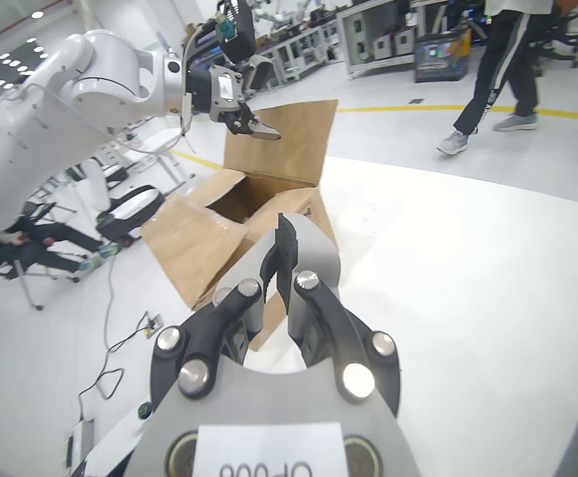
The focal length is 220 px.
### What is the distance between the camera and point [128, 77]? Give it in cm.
24.2 cm

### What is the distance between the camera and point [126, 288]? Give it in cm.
168.3 cm

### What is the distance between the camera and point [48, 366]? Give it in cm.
141.6 cm

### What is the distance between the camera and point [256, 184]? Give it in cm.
47.4 cm

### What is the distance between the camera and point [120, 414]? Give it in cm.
97.9 cm

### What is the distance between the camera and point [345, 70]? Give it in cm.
365.7 cm

